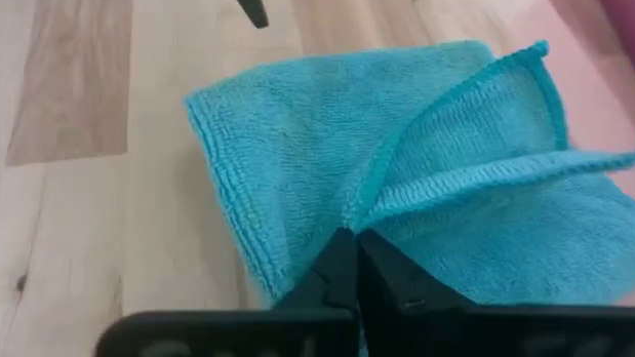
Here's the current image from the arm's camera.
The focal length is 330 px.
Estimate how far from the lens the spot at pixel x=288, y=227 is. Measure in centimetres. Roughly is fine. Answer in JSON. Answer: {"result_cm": 11}
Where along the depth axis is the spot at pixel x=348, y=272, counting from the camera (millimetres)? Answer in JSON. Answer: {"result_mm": 73}
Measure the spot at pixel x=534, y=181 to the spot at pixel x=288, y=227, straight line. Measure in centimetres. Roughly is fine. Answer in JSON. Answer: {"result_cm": 8}
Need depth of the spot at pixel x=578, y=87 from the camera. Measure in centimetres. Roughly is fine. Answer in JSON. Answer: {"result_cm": 19}
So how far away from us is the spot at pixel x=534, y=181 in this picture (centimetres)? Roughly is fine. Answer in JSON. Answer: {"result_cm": 11}
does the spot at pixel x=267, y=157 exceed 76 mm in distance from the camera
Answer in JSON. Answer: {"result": true}
